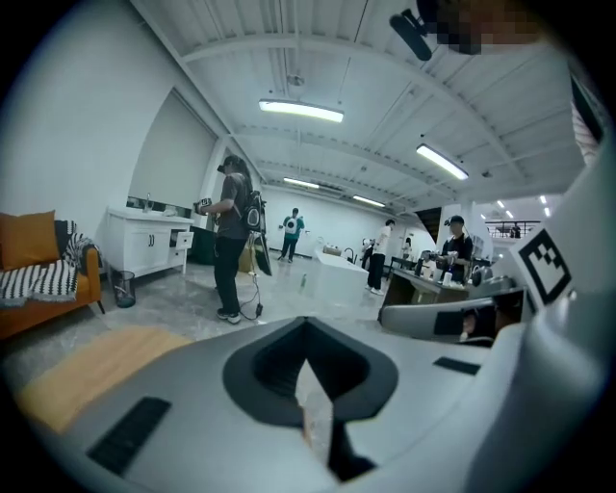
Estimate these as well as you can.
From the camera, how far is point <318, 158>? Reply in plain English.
It's roughly 338 cm from the lens.
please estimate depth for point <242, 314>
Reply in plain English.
I'd say 130 cm.
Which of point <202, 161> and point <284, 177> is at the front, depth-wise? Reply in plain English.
Looks like point <202, 161>.
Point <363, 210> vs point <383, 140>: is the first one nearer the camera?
No.
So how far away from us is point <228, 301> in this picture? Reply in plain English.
It's 115 cm away.
